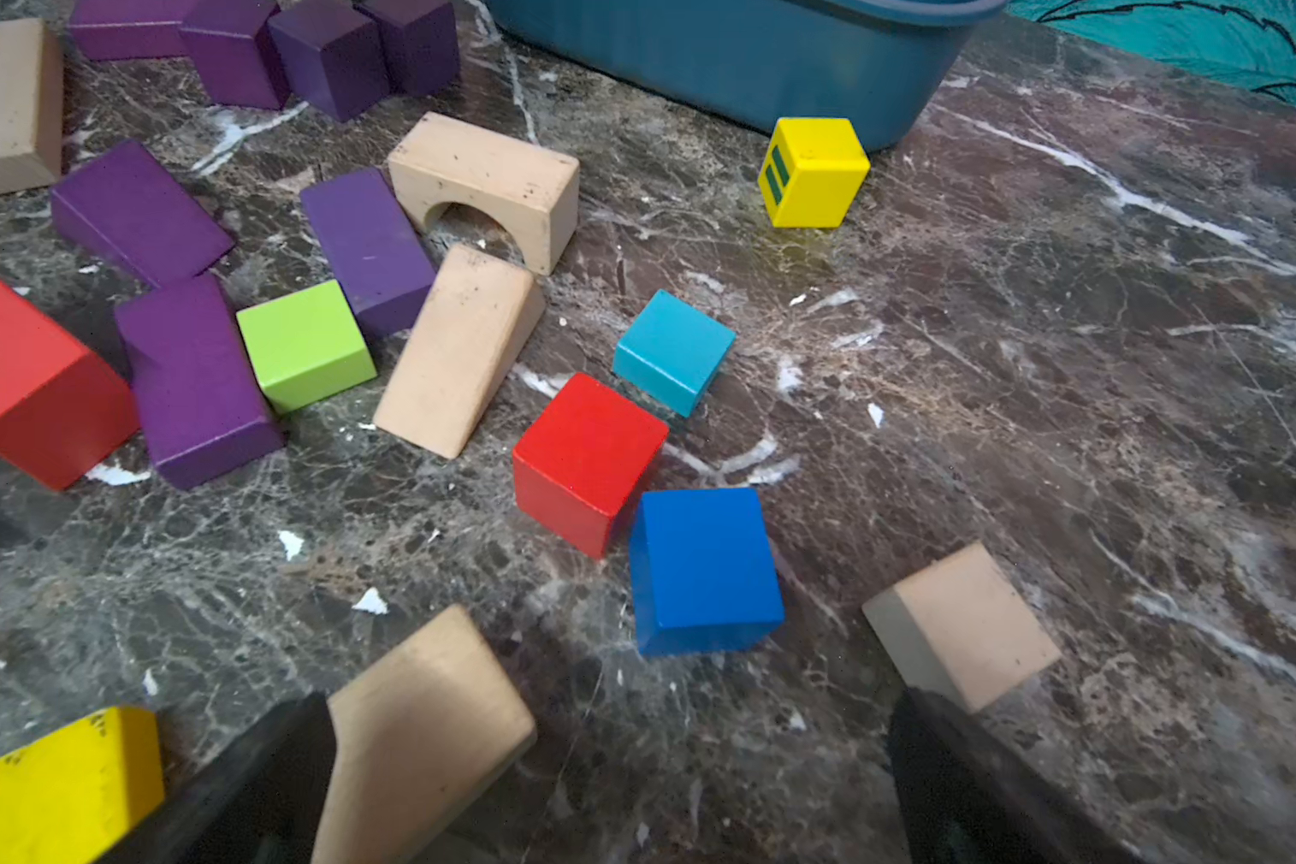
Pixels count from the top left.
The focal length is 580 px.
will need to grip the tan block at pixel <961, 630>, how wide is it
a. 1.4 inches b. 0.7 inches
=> a
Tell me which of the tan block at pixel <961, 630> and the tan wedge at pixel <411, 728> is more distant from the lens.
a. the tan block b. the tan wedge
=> a
